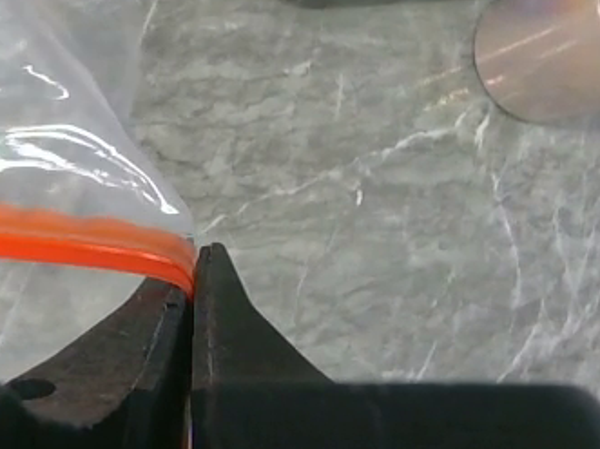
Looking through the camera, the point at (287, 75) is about 0.42m away.
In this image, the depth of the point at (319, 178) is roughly 0.43m.
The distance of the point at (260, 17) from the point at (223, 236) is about 0.13m.
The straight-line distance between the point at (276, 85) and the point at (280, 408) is 0.40m.
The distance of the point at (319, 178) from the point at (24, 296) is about 0.18m.
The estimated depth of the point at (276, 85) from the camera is 0.42m.
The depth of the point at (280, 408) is 0.03m.
